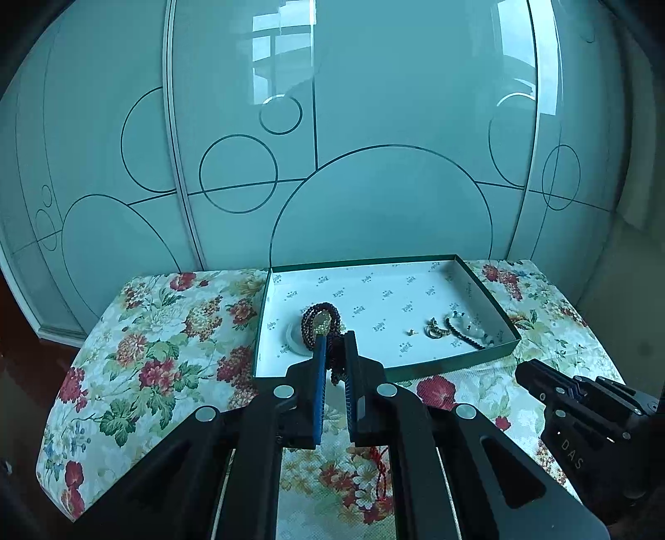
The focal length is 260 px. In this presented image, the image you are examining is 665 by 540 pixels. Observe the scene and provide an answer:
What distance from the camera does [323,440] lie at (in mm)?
215

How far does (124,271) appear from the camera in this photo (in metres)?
0.490

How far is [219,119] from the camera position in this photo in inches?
13.34

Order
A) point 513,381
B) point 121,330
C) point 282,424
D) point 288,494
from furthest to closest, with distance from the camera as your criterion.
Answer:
point 121,330 → point 513,381 → point 288,494 → point 282,424

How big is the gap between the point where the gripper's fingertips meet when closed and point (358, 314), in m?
0.235

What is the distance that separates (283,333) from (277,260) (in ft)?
0.700

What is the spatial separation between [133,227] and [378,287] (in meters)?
0.539

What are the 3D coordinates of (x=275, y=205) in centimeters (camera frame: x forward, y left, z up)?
(44.4, 10.9, 13.2)

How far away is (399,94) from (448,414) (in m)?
0.449

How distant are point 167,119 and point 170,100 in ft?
0.119

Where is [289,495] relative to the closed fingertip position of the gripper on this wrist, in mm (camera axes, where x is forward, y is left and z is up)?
(34, 41, -162)

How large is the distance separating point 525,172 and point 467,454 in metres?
0.605

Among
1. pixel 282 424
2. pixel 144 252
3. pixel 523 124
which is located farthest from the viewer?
pixel 144 252

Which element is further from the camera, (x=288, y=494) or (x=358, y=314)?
(x=358, y=314)

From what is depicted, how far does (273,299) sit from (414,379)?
237 millimetres

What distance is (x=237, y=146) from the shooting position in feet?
1.224

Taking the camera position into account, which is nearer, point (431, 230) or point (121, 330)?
point (121, 330)

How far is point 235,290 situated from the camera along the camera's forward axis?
0.414 metres

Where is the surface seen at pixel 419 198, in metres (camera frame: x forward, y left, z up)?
(0.450, -0.158, 0.150)

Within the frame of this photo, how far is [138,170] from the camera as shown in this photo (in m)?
0.362

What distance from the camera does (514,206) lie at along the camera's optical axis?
1.520 feet

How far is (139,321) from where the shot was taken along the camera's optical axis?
34.4cm

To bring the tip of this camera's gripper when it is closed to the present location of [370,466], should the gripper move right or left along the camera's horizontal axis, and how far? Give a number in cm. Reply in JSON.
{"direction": "right", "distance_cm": 3.3}

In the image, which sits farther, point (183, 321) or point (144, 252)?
point (144, 252)

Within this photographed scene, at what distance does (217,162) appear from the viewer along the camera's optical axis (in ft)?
1.259

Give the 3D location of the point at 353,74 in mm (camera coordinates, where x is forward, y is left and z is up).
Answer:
(314, -29, 329)

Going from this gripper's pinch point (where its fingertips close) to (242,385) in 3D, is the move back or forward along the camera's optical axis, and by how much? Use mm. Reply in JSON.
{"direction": "forward", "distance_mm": 134}
